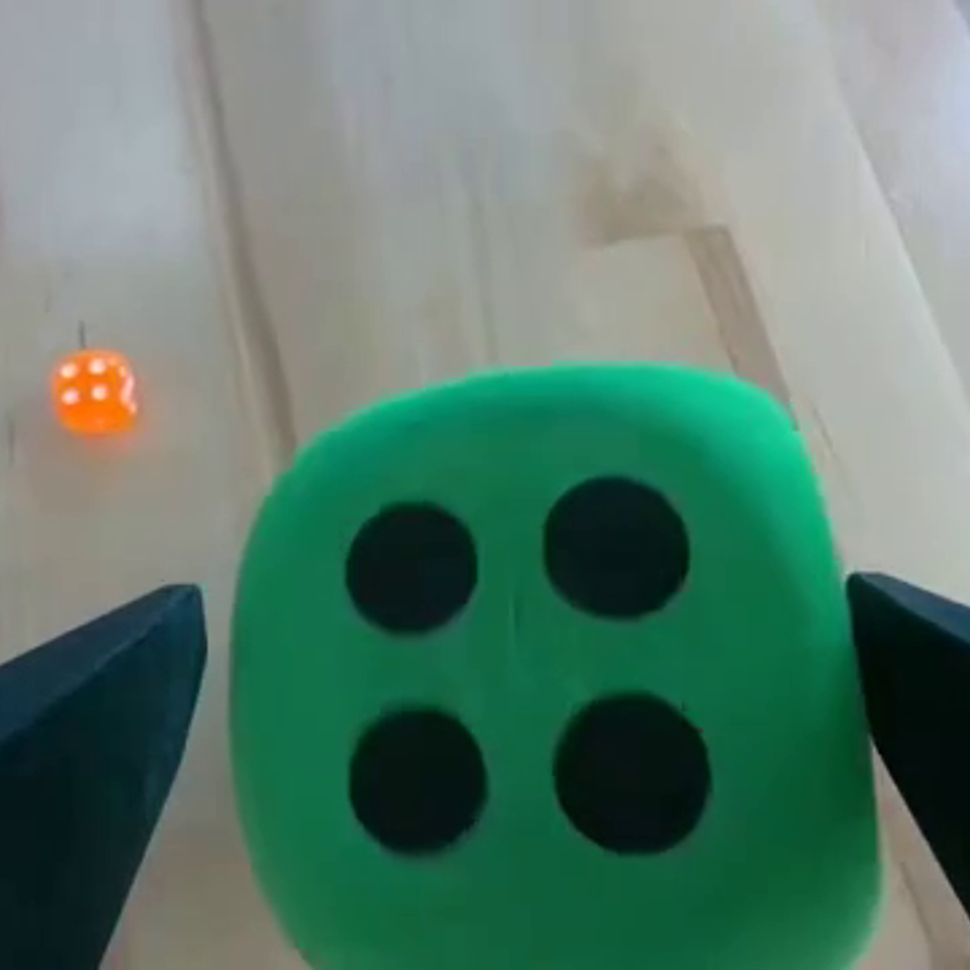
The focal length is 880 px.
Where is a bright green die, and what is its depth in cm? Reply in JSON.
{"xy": [553, 769], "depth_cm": 10.4}
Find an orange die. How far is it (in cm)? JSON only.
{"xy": [92, 375], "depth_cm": 18.6}
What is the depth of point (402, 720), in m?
0.106
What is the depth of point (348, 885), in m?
0.102
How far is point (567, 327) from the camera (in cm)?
21.1
